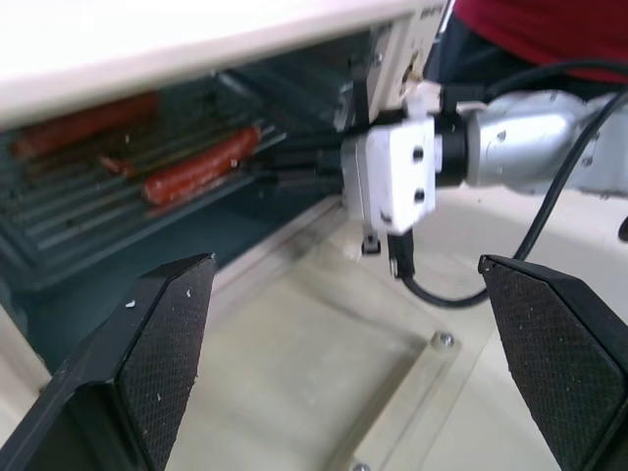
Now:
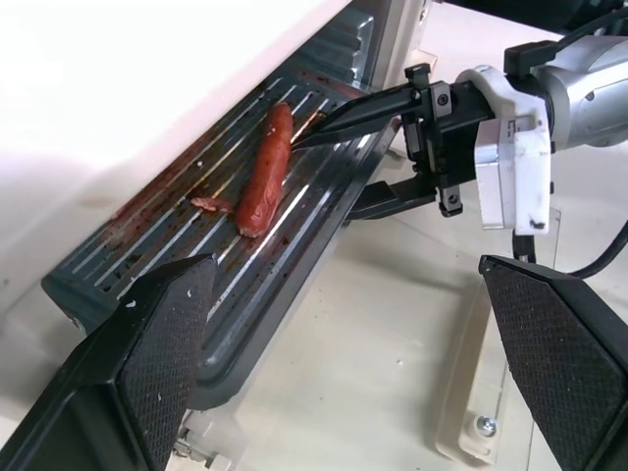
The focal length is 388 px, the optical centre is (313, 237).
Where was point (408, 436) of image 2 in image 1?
out of view
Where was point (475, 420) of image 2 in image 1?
[353, 464]
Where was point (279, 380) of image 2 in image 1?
hidden
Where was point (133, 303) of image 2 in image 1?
on the gripper
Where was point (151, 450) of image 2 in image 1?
on the gripper
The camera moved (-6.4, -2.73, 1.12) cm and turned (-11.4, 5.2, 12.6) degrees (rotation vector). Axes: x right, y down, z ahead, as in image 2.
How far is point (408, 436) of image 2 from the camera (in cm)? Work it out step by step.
Same point in image 1: out of view, so can't triangulate
Depth ≈ 21.9 cm
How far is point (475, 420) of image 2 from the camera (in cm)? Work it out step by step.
Same point in image 1: (353, 464)
Lens distortion: small
Corrected for the turn = (353, 464) rotated by (11.4, -5.2, -12.6) degrees = (352, 360)
Parallax in x = 352 - 475 = -123 px
Pixels from centre = 352 - 313 = 39 px
Depth = (focal length × move right - pixels from centre × move ahead) / parallax = (388 × (-6.4) - 39 × 1.12) / (-123) = (-2483.2 - 43.68) / (-123) = -2526.88 / (-123) = 20.5 cm
